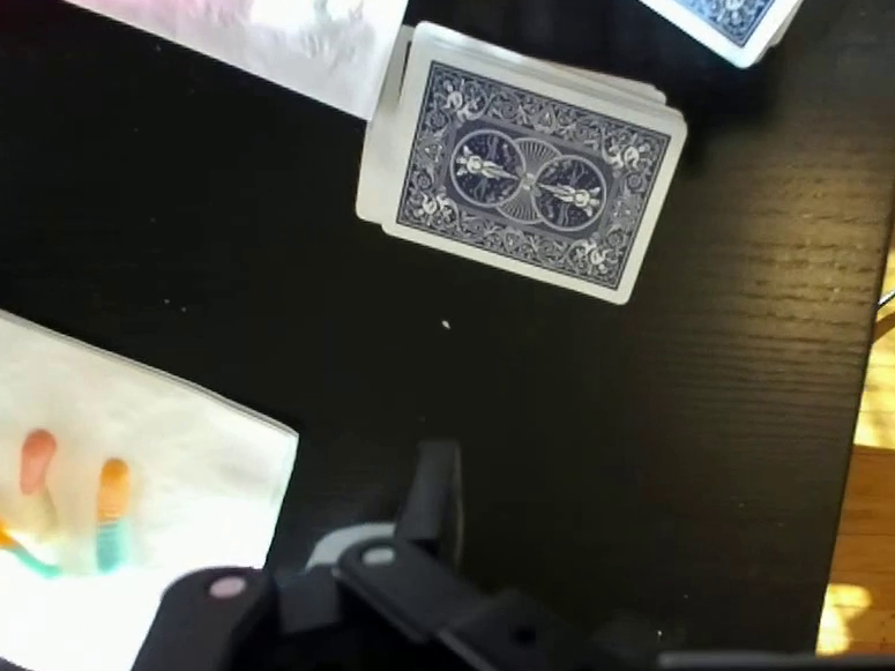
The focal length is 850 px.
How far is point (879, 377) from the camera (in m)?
1.066
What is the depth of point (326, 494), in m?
0.342
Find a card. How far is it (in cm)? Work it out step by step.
Location: (529, 186)
Opposite edges: (406, 135), (659, 210)
Span in the image = √((659 - 406)² + (210 - 135)²) = 264 px
Physical span ≈ 8.7 cm
Depth = focal length × physical span / span in the image = 850 × 8.7 / 264 = 28.0 cm
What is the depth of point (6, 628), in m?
0.384
